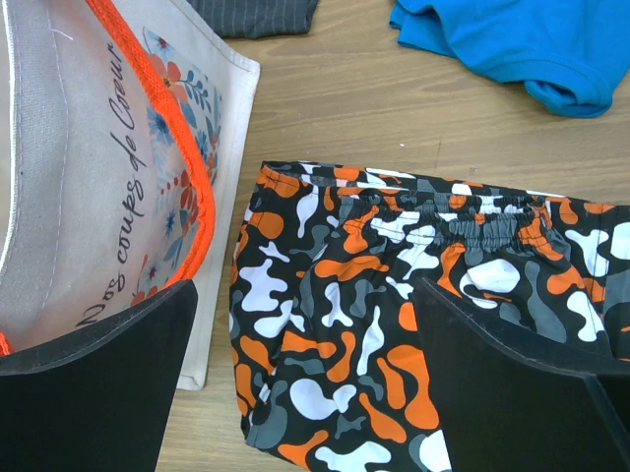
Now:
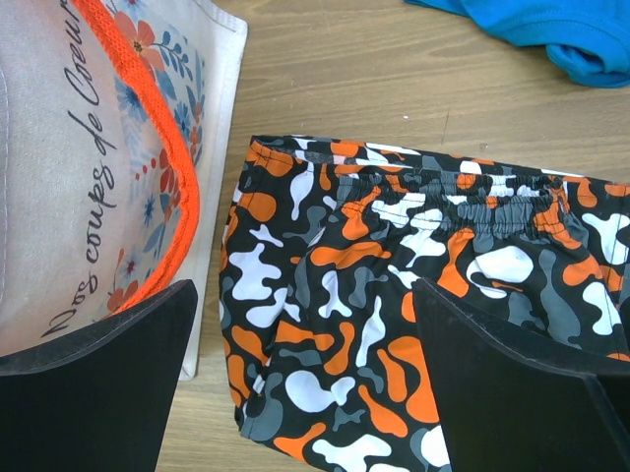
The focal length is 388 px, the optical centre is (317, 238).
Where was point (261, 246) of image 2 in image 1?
[269, 261]
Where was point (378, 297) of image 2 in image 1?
[377, 307]
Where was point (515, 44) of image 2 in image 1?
[498, 81]
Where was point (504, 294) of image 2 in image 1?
[495, 304]
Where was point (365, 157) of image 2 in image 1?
[365, 181]
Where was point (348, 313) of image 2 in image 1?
[350, 322]
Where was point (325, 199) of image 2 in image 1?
[328, 218]
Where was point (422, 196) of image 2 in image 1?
[417, 214]
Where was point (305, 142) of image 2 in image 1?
[311, 167]
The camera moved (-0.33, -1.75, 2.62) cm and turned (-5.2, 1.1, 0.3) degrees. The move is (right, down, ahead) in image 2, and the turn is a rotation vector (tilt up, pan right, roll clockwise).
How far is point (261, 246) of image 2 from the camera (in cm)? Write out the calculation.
Match in image 1: (269, 261)
Lens distortion: small
Corrected for the turn = (269, 261) rotated by (5.2, -1.1, -0.3) degrees = (262, 226)
Parallax in y = 226 - 246 = -20 px
Pixels from centre = 226 - 238 = -12 px
Depth = (focal length * move down - pixels from centre * move ahead) / parallax = (388 * (-1.75) - (-12) * 2.62) / (-20) = (-679 - (-31.44)) / (-20) = -647.56 / (-20) = 32.4 cm
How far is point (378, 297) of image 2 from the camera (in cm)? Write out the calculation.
Match in image 1: (377, 307)
Lens distortion: small
Corrected for the turn = (377, 307) rotated by (5.2, -1.1, -0.3) degrees = (369, 271)
Parallax in y = 271 - 297 = -26 px
Pixels from centre = 271 - 238 = 33 px
Depth = (focal length * move down - pixels from centre * move ahead) / parallax = (388 * (-1.75) - 33 * 2.62) / (-26) = (-679 - 86.46) / (-26) = -765.46 / (-26) = 29.4 cm
